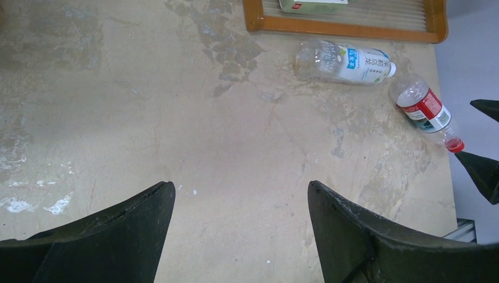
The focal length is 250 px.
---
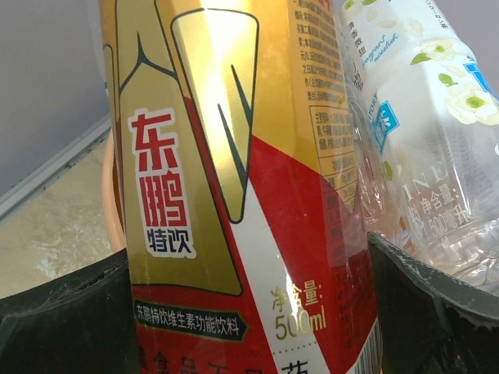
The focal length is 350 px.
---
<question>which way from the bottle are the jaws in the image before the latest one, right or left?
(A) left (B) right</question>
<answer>A</answer>
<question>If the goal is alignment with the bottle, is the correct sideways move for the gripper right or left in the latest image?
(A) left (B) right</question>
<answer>B</answer>
